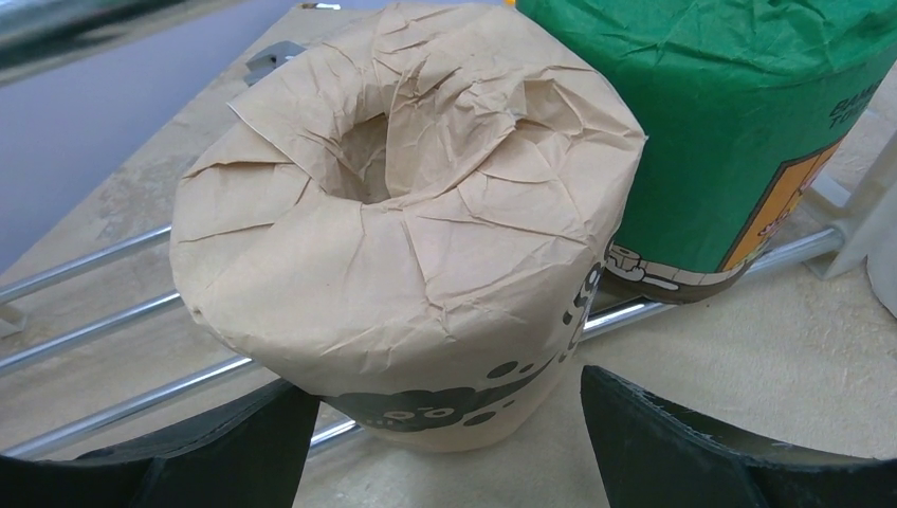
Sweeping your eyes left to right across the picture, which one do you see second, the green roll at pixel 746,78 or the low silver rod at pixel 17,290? the green roll
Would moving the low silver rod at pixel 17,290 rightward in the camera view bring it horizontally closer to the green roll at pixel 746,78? yes
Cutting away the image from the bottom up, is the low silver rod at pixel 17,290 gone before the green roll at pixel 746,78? yes
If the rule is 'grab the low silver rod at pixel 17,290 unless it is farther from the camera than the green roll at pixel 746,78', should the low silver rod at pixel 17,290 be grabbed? no
